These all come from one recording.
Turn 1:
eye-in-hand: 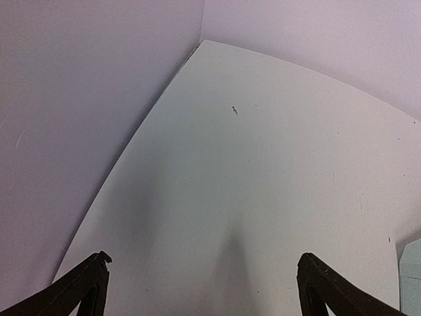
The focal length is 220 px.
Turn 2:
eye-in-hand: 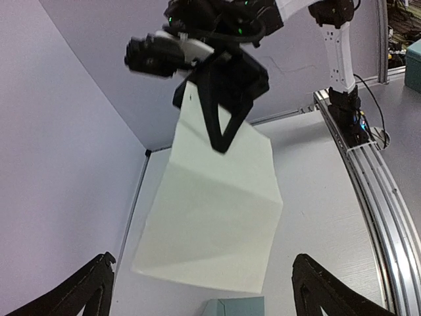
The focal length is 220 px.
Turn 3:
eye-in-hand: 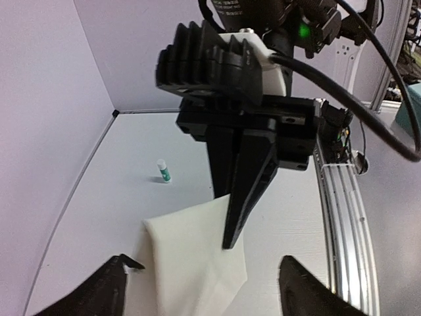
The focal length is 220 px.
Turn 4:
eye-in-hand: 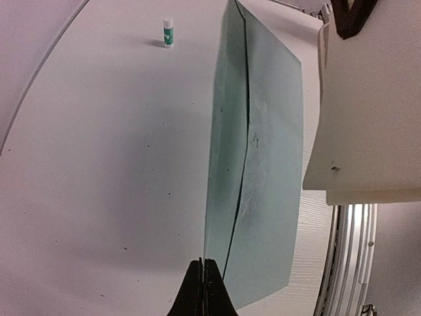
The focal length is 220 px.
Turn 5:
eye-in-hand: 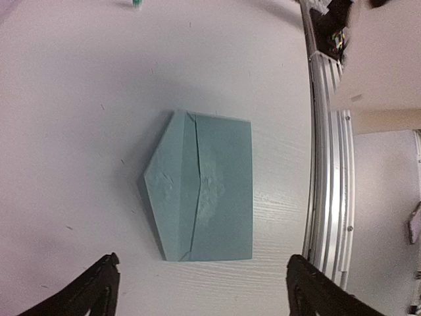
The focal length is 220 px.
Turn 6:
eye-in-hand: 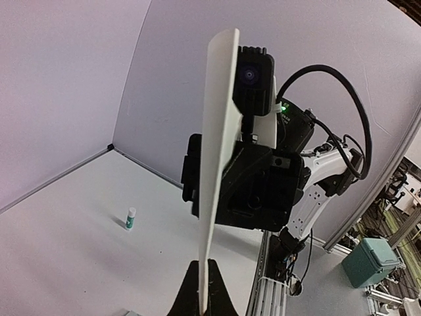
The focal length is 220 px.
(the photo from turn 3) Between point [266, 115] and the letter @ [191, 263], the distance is 10.3cm.
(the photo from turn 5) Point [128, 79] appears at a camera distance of 33.2cm.
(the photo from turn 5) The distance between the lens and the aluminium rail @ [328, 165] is 38.6cm.
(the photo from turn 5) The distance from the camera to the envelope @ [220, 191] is 32.5cm.
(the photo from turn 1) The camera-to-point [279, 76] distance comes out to 34.7cm.
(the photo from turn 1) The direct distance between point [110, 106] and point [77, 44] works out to 6.7cm.
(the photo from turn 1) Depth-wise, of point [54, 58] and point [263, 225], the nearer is point [54, 58].
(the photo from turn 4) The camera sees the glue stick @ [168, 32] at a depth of 41.2cm.
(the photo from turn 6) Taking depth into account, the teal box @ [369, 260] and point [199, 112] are 85.9cm apart.
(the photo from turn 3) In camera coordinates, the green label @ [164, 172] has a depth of 56.4cm.
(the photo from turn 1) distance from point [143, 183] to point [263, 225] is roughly 11.0cm
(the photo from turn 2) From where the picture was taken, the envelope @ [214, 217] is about 17.8cm away.
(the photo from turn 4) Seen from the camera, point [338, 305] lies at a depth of 31.9cm.
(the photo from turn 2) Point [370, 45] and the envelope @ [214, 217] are 84.7cm apart.
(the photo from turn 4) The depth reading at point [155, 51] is 45.0cm.
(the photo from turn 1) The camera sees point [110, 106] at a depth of 16.5cm.
